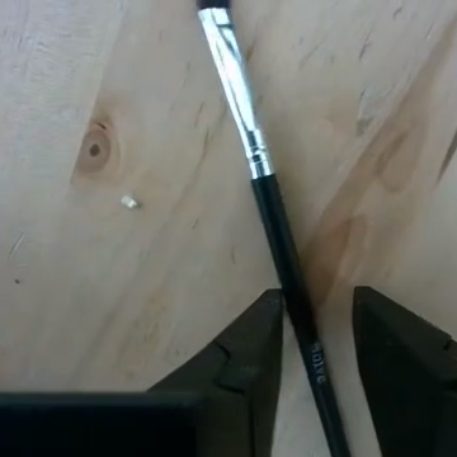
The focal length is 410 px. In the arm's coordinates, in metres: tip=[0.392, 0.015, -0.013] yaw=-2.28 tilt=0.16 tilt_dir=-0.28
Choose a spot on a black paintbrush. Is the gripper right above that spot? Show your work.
Black paintbrush: pixel (279, 241)
Spot straight below the gripper: (318, 303)
Error right in the picture ~ -0.010 m
Error up in the picture ~ 0.018 m
Picture right, in the arm's axes = (cos(yaw), sin(yaw)) = (cos(-2.28), sin(-2.28)) = (-0.651, -0.759)
Picture up, in the arm's axes = (-sin(yaw), cos(yaw)) = (0.759, -0.651)
Move = error right * picture right + error up * picture up = -0.010 * (-0.651, -0.759) + 0.018 * (0.759, -0.651) = (0.020, -0.004) m
Target = tip + move = (0.392, 0.015) + (0.020, -0.004) = (0.412, 0.011) m
Length of the move = sqrt(0.020**2 + (-0.004)**2) = 0.02040 m
Lined up (within 0.02 m)? 0.02040 >= 0.02, so no
